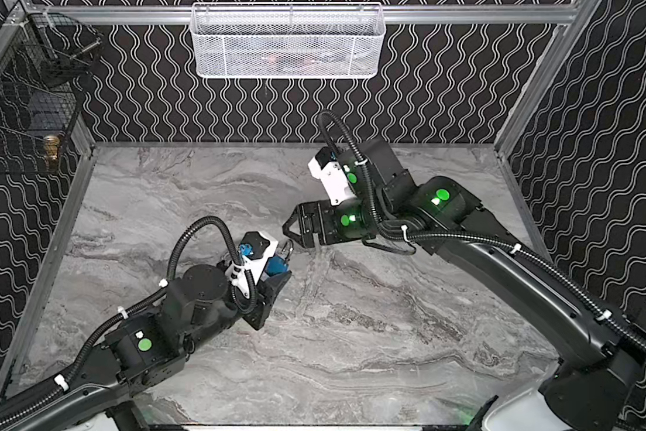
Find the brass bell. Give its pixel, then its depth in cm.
(50, 142), 82.1 cm
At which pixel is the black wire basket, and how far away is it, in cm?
(17, 119), 94.2 cm
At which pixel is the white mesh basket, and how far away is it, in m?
(350, 49), 0.883 m
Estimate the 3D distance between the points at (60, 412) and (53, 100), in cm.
66.7
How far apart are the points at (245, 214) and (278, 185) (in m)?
0.122
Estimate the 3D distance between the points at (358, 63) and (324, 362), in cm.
60.8
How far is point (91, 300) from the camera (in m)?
0.939
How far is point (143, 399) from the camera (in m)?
0.816
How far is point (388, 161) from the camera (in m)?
0.541
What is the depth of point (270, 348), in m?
0.875
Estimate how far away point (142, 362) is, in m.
0.516
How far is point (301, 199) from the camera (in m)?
1.110
